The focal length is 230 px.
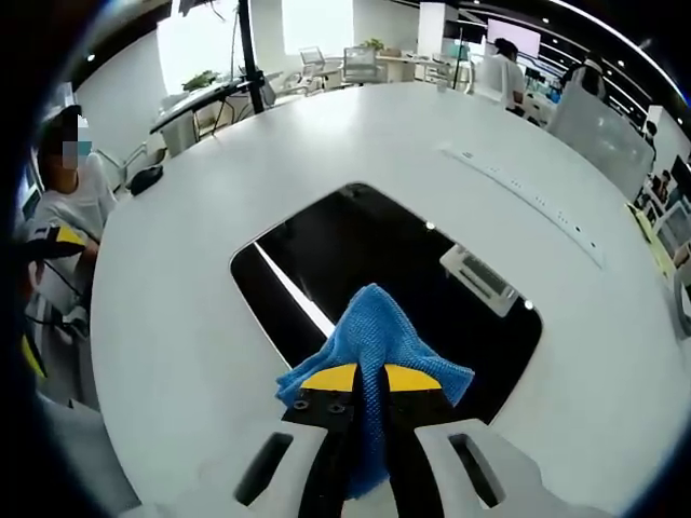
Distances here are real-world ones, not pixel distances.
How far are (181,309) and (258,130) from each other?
397 millimetres

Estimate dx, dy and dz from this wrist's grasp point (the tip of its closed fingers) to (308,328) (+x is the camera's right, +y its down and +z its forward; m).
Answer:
(-0.045, -0.011, 0.021)

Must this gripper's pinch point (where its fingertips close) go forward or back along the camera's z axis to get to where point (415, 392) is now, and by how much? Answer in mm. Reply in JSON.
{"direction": "back", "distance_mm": 46}

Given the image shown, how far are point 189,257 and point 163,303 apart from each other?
0.189ft

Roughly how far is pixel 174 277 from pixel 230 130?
1.418 ft

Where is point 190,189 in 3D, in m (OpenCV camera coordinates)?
(-0.260, -0.115, 0.271)

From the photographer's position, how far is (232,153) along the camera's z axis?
327 millimetres

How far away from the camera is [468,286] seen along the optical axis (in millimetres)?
163

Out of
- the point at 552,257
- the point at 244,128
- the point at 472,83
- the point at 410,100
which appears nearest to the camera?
the point at 552,257

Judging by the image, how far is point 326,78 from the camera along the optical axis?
2976mm

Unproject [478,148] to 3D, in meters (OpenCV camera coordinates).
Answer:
(0.212, -0.201, 0.321)

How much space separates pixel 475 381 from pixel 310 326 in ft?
0.390

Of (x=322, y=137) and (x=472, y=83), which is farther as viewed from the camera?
(x=472, y=83)

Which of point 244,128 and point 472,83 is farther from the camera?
point 472,83

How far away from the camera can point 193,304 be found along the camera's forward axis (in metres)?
0.162

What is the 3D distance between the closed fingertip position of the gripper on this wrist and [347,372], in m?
0.034

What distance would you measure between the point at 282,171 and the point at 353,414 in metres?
0.287

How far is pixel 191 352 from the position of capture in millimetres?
138

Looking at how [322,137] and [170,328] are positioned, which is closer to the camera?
[170,328]

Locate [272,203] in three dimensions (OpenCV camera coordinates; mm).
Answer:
(-94, -66, 233)

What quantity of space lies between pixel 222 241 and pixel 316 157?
6.81 inches

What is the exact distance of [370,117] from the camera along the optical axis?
39.1 centimetres

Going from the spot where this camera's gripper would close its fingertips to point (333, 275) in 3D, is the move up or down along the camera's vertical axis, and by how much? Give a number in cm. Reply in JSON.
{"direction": "up", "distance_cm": 4.6}

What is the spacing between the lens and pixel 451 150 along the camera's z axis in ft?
1.002

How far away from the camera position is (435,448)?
0.048m

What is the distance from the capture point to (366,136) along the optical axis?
12.89 inches

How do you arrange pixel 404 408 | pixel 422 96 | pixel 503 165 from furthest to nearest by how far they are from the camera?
1. pixel 422 96
2. pixel 503 165
3. pixel 404 408
